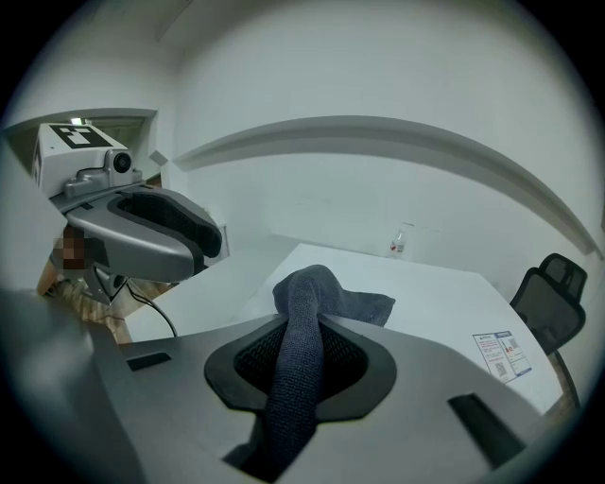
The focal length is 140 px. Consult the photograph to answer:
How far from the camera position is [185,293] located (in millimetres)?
454

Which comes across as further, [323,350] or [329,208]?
[329,208]

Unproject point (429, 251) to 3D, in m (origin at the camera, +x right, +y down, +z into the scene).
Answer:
(0.771, 0.050, 0.707)

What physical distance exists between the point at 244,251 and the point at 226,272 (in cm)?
22.5

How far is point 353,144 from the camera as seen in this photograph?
0.705m

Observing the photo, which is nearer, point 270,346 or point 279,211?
point 270,346

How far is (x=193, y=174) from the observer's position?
1364mm

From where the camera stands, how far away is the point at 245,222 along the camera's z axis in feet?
4.033

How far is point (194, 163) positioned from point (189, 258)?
198.4 centimetres

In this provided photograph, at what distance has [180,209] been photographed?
9.2cm

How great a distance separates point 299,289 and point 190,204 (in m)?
0.122

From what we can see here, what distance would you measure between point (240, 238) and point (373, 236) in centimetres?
116.1

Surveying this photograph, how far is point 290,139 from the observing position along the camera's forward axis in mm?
836

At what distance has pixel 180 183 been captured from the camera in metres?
1.411

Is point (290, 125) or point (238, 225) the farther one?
point (238, 225)

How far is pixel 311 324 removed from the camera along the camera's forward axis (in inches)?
3.60

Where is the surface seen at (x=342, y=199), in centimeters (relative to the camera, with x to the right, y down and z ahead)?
(24.0, -27.0, 84.2)

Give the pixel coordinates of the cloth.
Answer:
(354, 305)
